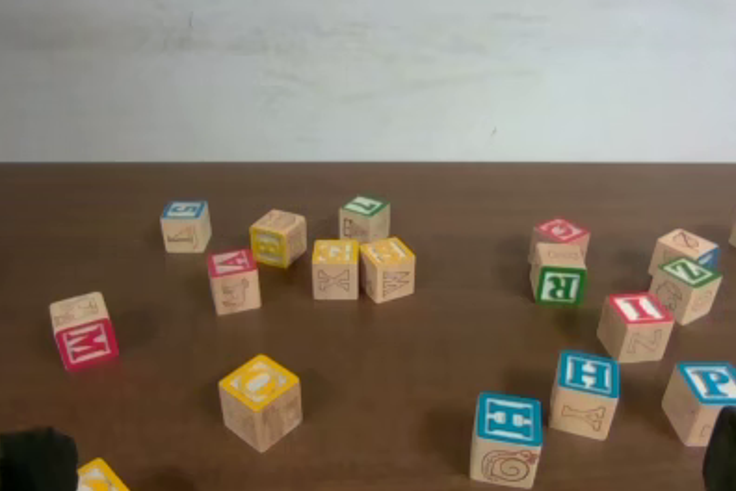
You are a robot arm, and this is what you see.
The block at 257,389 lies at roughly 301 mm from the camera.
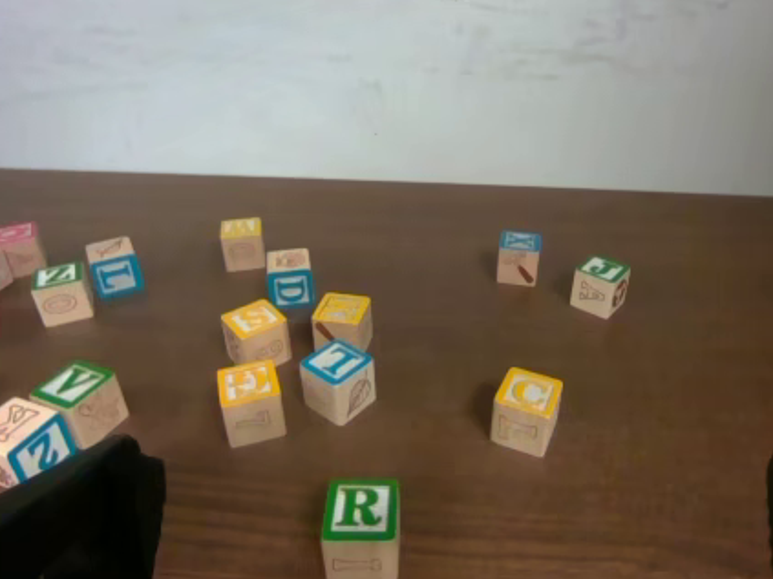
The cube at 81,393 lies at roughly 304 mm from the camera.
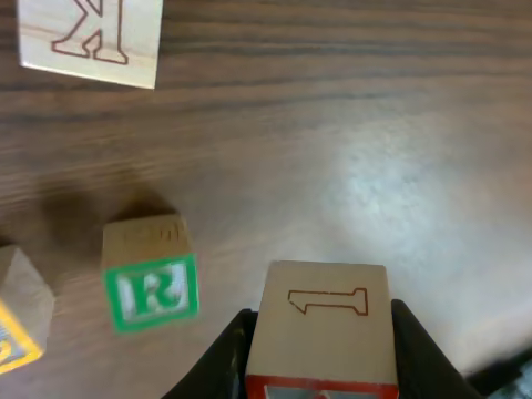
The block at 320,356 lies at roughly 75 mm from the camera.
